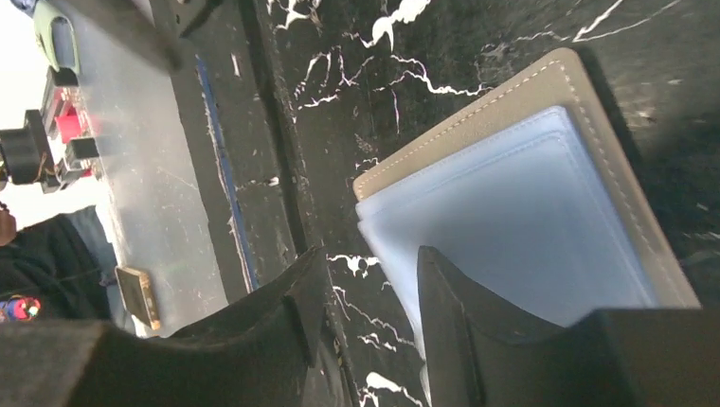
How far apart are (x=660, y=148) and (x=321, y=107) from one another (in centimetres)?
14.0

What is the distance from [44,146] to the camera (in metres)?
0.82

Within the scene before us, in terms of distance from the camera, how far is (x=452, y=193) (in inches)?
5.35

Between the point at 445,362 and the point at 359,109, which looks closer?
the point at 445,362

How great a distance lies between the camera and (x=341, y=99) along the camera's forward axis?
18.5cm

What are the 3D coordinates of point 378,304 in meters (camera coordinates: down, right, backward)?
(0.048, 0.009, -0.197)

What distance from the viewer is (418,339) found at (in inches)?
7.13

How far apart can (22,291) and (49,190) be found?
9.44 inches

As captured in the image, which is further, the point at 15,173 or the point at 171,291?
the point at 15,173

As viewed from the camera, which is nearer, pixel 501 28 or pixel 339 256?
pixel 501 28

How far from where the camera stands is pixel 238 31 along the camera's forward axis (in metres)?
0.24

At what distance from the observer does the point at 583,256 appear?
0.351ft

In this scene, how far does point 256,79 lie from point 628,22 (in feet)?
0.63

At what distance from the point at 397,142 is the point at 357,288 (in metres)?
0.08

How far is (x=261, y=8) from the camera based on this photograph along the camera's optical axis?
8.56 inches

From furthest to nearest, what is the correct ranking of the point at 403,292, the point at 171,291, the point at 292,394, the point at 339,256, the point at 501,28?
the point at 171,291
the point at 339,256
the point at 403,292
the point at 501,28
the point at 292,394

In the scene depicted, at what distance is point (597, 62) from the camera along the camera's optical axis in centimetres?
10.5

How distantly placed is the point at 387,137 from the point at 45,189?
3.269 feet

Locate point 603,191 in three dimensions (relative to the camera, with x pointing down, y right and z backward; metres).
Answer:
(-0.003, 0.061, -0.100)

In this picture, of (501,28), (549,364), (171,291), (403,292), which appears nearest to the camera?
(549,364)

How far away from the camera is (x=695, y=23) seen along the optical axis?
8.8cm

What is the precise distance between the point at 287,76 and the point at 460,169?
0.12 metres

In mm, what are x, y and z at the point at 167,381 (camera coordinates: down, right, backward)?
(18, -20, -43)
